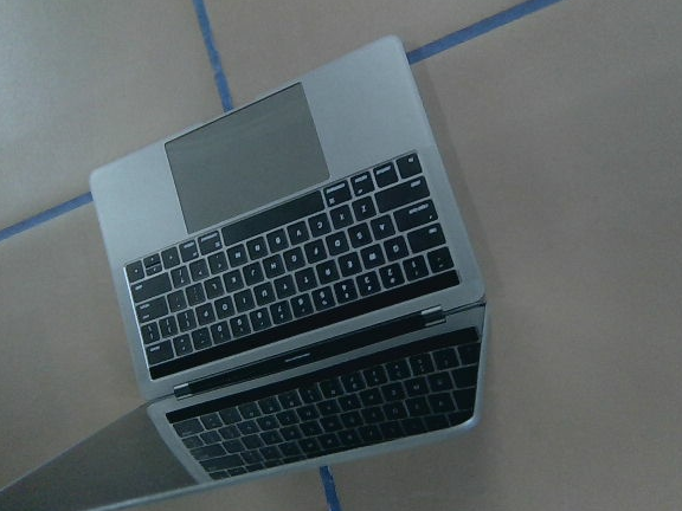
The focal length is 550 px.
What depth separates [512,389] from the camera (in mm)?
381

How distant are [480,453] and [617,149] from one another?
0.232 meters

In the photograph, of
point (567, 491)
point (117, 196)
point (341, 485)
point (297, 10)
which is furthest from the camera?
point (117, 196)

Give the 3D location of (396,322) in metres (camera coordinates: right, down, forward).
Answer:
(0.041, 0.050, 0.405)

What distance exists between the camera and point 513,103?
39.2 cm

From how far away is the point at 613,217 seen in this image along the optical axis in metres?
0.366

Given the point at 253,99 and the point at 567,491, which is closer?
the point at 567,491

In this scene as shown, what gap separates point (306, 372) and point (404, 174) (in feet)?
0.535

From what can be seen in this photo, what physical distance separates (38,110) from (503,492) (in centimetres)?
54.1

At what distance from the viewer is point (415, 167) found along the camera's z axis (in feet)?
1.331

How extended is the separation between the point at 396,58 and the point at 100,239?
31.2 centimetres

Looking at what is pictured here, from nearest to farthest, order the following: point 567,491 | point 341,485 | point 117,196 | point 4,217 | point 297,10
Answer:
1. point 567,491
2. point 341,485
3. point 297,10
4. point 117,196
5. point 4,217

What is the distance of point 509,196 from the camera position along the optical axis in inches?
15.32

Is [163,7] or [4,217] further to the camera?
[4,217]

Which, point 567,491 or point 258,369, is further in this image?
point 258,369

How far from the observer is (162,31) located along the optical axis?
1.643 feet

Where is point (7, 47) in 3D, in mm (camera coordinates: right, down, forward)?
(-339, -212, 565)

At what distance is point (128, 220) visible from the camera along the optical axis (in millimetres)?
492

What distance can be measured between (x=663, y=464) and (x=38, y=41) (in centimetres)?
65.0

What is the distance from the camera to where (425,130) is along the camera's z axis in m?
0.404

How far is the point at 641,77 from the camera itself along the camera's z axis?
0.364 meters

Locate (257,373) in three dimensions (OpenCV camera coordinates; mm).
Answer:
(-67, 94, 440)

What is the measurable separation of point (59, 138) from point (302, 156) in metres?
0.261
